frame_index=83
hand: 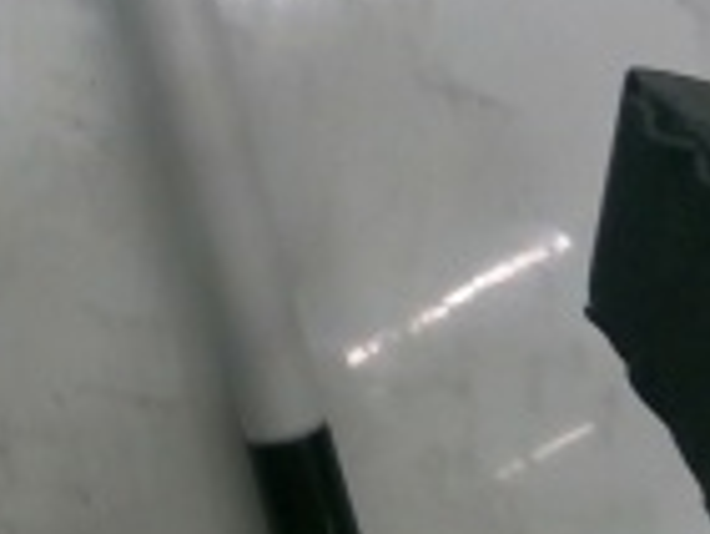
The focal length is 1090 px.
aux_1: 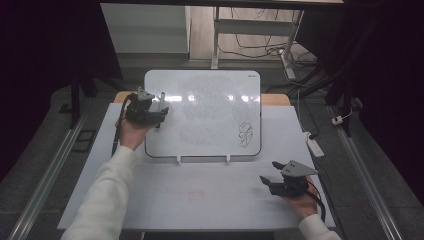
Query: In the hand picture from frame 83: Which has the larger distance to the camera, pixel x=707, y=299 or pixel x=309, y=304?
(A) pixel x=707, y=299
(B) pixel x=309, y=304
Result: (B)
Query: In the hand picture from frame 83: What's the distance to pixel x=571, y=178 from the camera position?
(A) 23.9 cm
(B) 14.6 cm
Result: (B)
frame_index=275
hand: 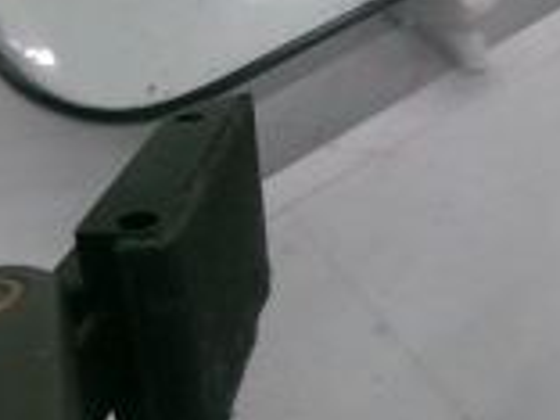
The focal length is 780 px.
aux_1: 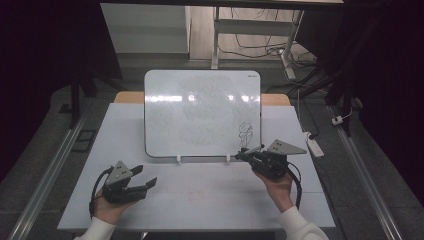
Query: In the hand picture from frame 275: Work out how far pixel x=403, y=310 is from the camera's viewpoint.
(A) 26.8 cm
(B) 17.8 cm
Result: (B)
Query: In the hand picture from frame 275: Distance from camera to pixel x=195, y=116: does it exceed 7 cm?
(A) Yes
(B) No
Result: (A)
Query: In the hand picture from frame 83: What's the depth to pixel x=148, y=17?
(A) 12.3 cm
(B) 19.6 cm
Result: (A)
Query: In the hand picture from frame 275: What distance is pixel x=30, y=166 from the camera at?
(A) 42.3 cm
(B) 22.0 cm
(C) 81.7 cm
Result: (B)
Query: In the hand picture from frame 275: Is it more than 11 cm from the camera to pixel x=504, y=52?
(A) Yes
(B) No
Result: (A)
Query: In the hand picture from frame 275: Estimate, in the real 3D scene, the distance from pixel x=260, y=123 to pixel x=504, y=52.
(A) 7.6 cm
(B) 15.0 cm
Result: (A)
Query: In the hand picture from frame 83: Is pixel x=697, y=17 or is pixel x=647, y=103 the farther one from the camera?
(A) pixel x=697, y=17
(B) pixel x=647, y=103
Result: (A)
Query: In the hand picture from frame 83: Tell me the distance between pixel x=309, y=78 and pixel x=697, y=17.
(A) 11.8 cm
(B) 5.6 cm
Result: (B)
